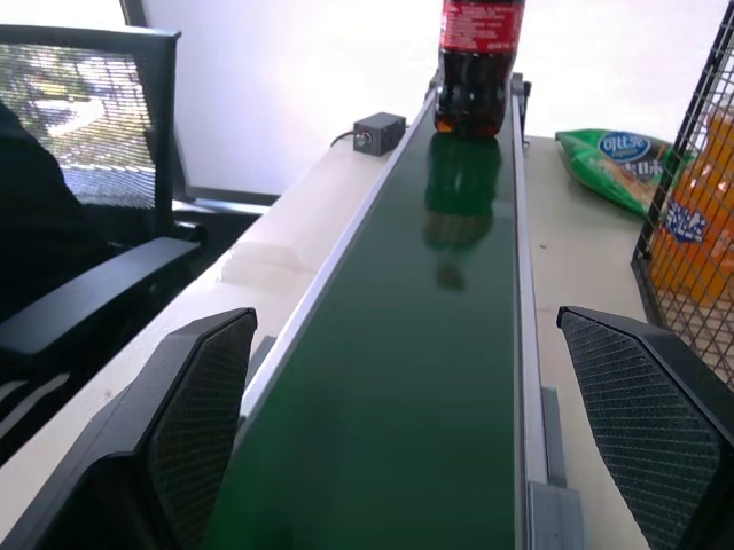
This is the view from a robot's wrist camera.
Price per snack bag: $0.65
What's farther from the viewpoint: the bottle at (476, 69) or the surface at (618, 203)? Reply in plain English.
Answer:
the surface at (618, 203)
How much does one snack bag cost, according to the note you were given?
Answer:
$0.65 per bag
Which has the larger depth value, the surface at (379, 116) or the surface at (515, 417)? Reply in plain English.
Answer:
Farther: the surface at (379, 116)
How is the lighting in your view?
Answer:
It is bright, with the background looking washed out.
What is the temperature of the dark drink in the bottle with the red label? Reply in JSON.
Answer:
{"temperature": null, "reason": "I can't tell the drink's temperature from a photo"}
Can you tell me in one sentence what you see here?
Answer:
I see a green conveyor belt running along a light-coloured table with a bottle of dark drink at its far end, a green snack bag and an orange drink behind black mesh on the right, a mesh-backed chair on the left, and my gripper's two dark fingers in front.
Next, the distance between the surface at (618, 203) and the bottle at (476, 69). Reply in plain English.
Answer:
Approximately 21.1 cm.
